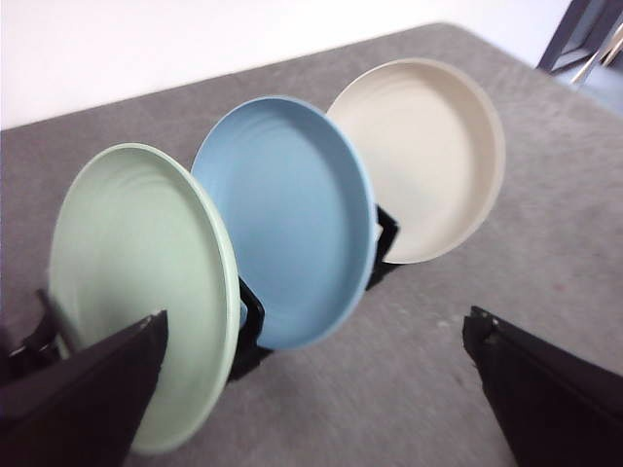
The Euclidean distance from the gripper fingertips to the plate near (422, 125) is 376 millimetres.
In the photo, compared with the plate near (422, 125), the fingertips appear lower.
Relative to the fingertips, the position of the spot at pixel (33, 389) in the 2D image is lower.
